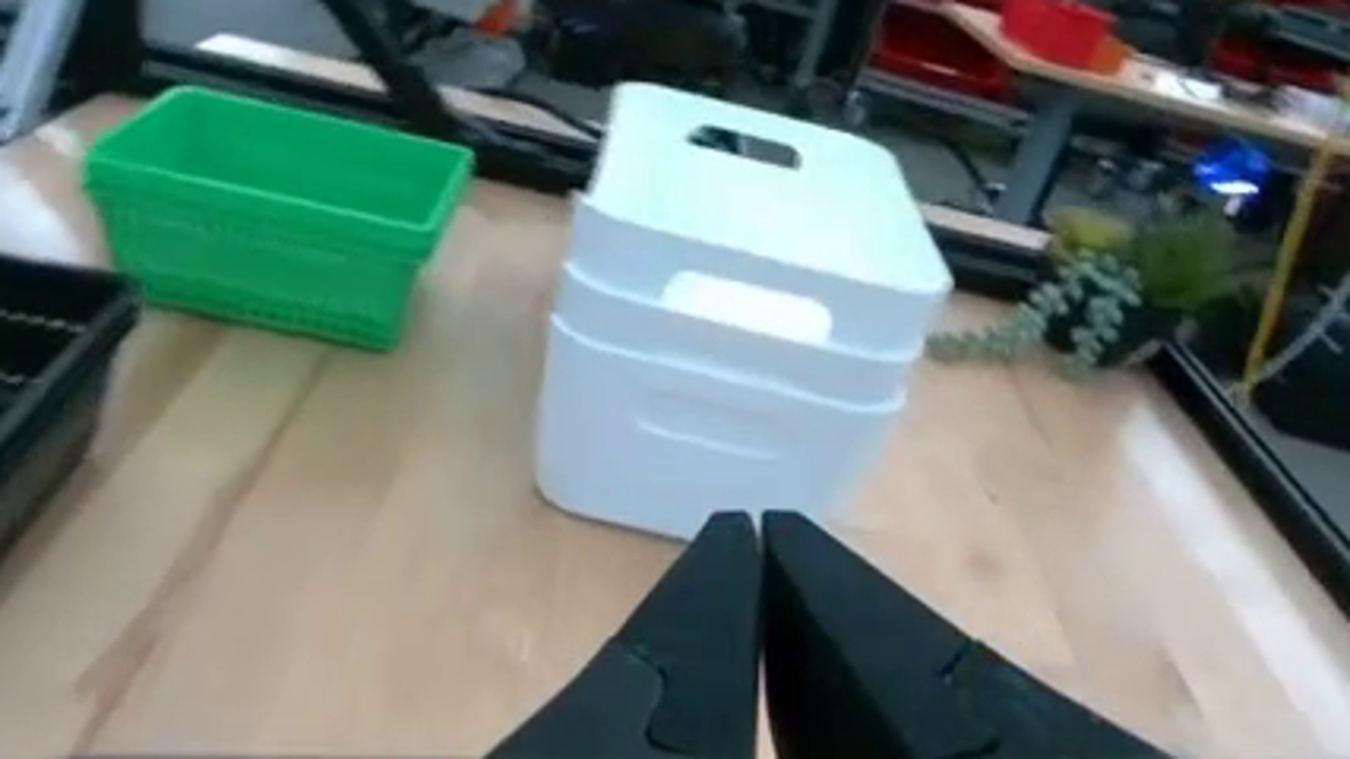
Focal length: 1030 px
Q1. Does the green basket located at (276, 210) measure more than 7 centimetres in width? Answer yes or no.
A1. Yes

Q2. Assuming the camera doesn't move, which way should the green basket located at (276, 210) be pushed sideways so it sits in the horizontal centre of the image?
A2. right

